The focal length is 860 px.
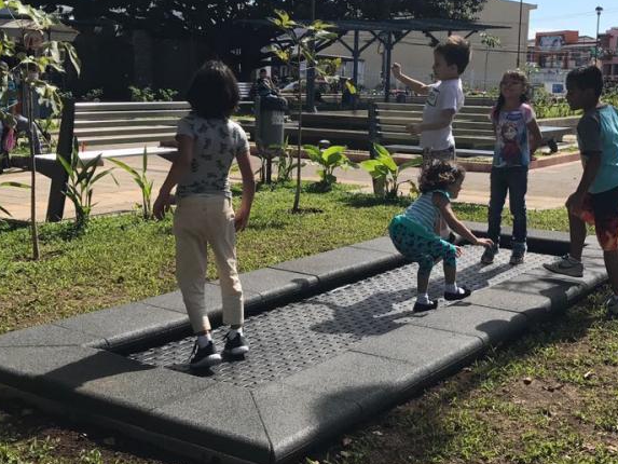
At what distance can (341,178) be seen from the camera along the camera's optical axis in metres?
12.9

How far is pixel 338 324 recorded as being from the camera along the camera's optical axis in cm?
519

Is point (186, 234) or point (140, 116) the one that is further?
point (140, 116)

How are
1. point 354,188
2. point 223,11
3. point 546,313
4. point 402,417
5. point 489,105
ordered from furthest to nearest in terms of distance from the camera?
point 223,11
point 489,105
point 354,188
point 546,313
point 402,417

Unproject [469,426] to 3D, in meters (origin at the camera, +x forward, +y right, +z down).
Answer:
(3.56, 0.67, 0.81)

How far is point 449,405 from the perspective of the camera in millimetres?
3832

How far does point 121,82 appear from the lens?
34.0m

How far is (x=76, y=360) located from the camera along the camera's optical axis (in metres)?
4.06

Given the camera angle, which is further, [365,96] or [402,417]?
[365,96]

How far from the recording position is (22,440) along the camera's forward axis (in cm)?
348

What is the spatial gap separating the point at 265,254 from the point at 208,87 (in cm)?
301

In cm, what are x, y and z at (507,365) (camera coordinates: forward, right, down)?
(433, 101, 68)

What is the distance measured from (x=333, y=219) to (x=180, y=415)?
529cm

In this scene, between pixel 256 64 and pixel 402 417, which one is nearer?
pixel 402 417

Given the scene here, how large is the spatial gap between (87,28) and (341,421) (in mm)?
33572

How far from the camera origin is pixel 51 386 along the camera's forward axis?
376cm

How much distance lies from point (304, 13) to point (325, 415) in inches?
1259

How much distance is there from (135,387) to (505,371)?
1801 millimetres

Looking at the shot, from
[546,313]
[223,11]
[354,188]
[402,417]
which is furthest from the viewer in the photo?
[223,11]

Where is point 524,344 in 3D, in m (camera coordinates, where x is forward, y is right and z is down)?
(4.70, 1.19, 0.62)

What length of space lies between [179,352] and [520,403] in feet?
6.11

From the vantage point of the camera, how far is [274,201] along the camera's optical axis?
382 inches

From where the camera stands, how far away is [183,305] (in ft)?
16.7
